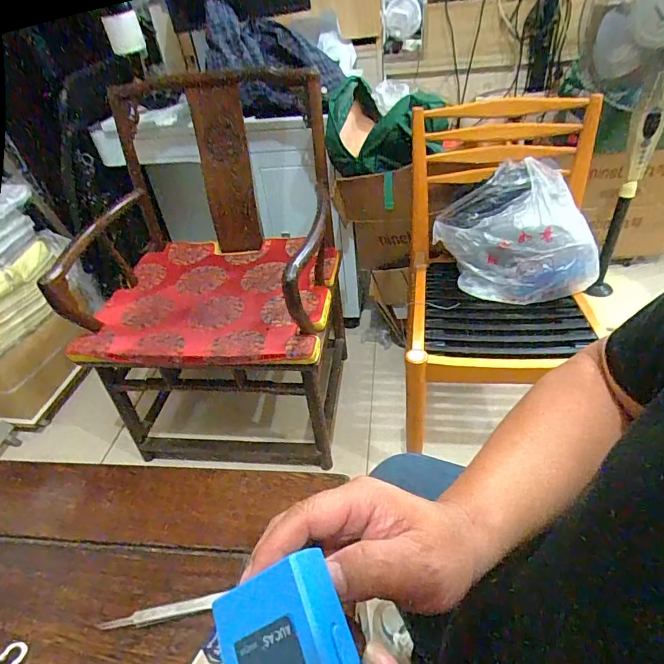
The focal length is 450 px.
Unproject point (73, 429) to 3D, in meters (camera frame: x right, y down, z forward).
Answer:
(-0.835, 0.314, 1.443)

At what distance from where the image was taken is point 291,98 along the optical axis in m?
1.144

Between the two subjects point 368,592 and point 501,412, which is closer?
point 368,592

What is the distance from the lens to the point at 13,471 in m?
0.453

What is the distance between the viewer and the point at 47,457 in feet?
4.611

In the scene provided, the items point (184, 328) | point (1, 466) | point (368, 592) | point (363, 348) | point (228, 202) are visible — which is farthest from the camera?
point (363, 348)

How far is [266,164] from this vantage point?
1289mm

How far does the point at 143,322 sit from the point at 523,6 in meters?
1.506

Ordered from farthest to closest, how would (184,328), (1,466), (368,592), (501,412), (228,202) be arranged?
(501,412)
(228,202)
(184,328)
(1,466)
(368,592)

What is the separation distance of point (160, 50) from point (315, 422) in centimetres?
150.3

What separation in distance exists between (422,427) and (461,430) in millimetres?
115

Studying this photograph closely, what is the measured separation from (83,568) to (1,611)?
62 mm

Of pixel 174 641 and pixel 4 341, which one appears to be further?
pixel 4 341

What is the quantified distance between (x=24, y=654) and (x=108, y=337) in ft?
2.567

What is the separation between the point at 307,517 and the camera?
0.817ft

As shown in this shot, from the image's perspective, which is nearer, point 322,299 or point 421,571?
point 421,571

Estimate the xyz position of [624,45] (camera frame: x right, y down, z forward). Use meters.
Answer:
(0.693, -0.678, 1.058)

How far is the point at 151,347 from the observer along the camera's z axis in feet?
3.227

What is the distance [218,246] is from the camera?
126.0 centimetres

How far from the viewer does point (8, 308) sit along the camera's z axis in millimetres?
1243

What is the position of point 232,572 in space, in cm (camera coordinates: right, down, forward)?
(-8.0, 19.5, 36.2)

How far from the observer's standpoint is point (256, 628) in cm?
20.6

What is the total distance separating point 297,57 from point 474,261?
72.5 centimetres
